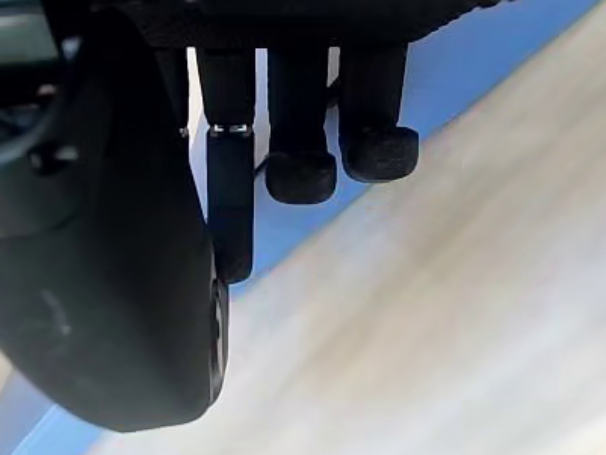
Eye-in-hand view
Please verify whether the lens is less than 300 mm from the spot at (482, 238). yes
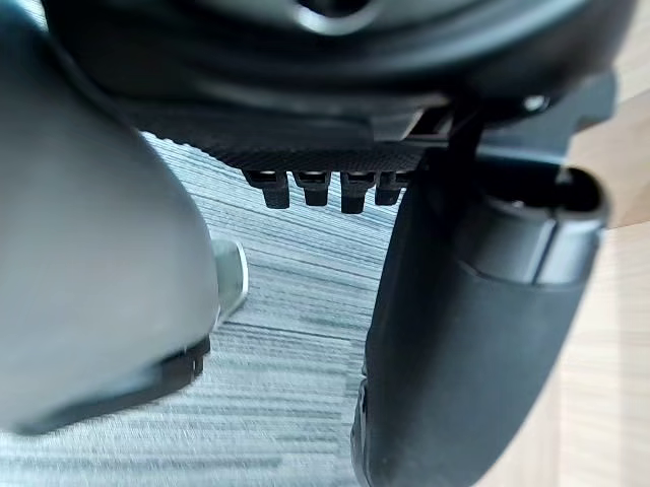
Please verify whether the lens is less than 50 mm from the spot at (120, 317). no
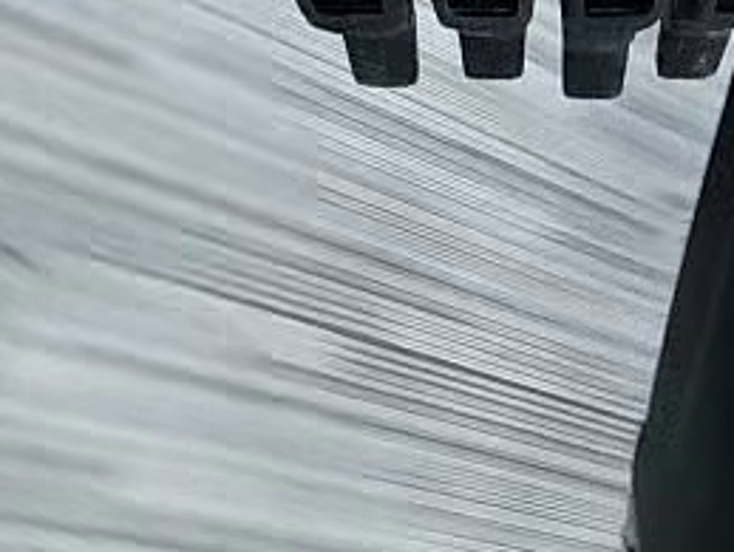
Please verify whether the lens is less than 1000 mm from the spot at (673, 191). yes
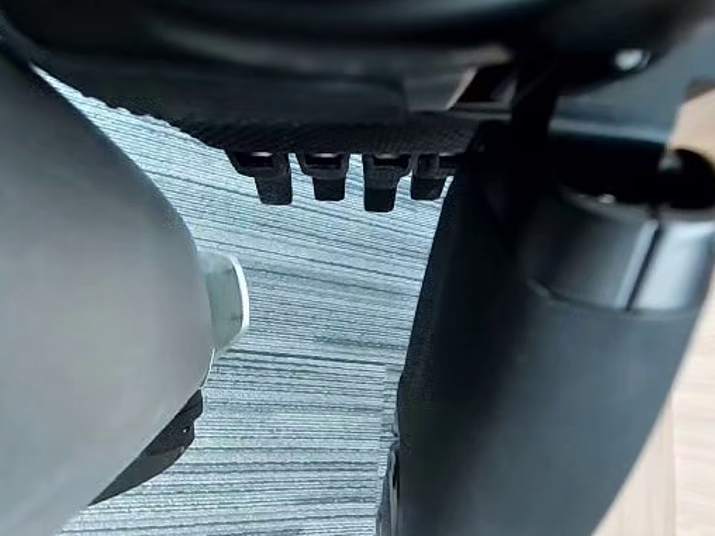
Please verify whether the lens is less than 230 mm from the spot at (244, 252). no
